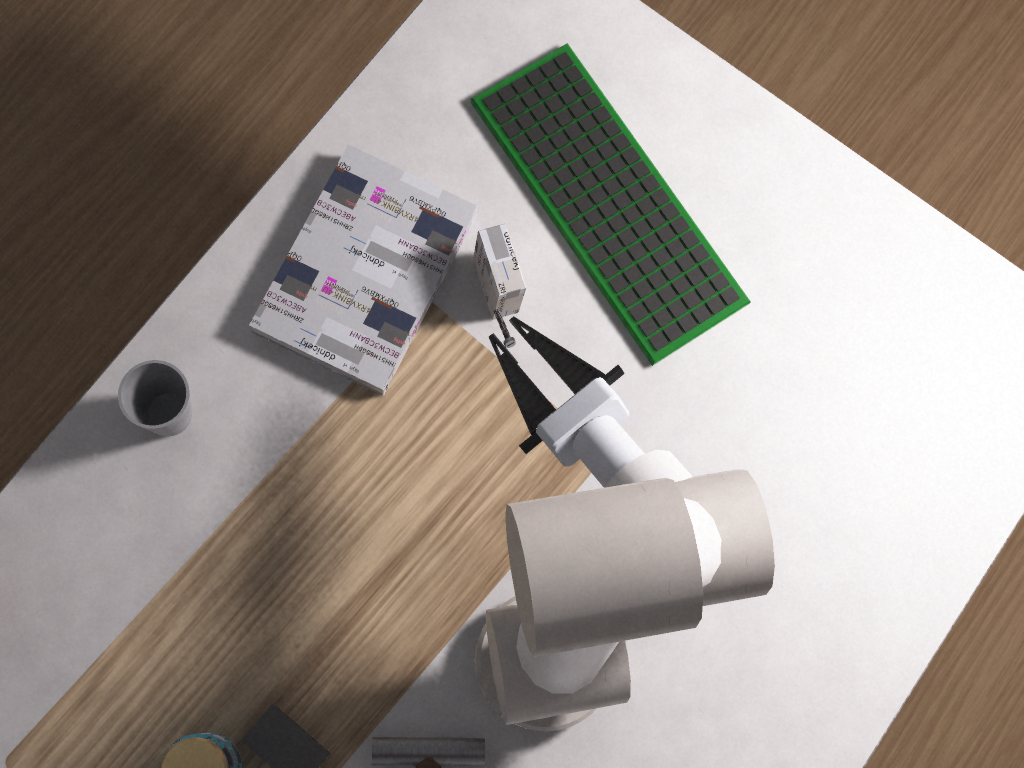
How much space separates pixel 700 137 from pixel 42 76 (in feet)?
4.241

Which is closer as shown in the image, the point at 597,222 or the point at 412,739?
the point at 412,739

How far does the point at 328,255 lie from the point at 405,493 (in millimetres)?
263

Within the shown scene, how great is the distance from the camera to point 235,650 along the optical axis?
53.40 inches

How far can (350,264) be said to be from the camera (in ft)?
4.688

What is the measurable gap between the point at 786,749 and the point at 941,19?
62.47 inches

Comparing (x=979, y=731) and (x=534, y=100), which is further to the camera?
(x=979, y=731)

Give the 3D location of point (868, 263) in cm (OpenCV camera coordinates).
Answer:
(39.6, -13.4, 151.0)

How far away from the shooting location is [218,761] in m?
1.228

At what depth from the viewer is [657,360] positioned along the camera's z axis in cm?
145.0

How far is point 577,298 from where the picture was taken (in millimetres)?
1472

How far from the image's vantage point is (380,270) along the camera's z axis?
1430mm

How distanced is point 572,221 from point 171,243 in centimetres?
100.2

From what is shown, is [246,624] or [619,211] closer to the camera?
[246,624]

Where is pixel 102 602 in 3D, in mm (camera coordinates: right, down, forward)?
(-408, 218, 1356)

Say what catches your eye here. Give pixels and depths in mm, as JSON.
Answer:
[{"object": "keyboard", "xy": [610, 203], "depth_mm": 1483}, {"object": "hammer", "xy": [428, 751], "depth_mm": 1324}]

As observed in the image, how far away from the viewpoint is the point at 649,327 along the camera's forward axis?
1.454 meters

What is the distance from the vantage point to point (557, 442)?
1.181 meters
